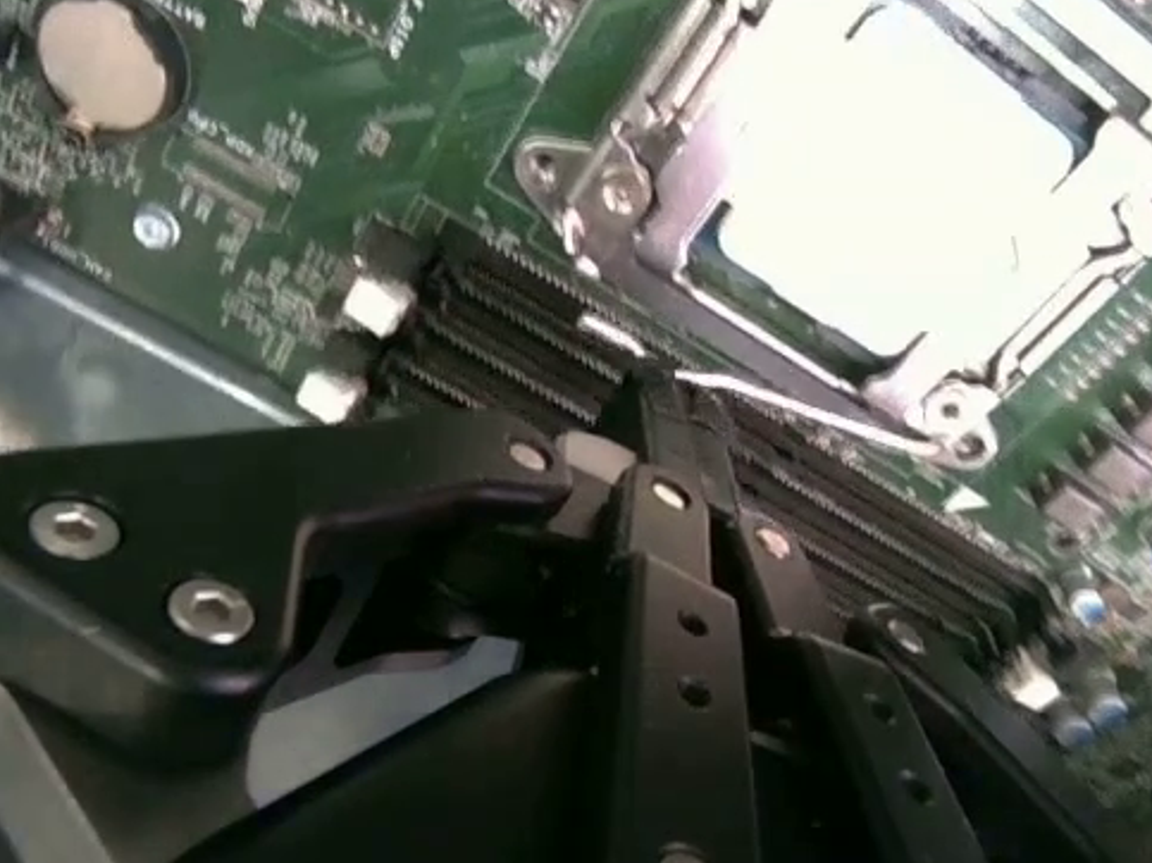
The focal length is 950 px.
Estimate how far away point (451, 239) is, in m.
0.16
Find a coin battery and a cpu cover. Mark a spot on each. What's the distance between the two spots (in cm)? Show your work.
Coin battery: at (108, 60), depth ≈ 14.5 cm
Cpu cover: at (647, 132), depth ≈ 14.5 cm
Gap in the image plane ≈ 8.4 cm
Depth gap = 14.5 − 14.5 = 0.0 cm
Straight-line distance = √(gap in the image plane² + depth gap²) = √(8.4² + 0.0²) = 8.4 cm
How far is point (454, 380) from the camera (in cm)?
17.4
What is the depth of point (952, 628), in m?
0.20
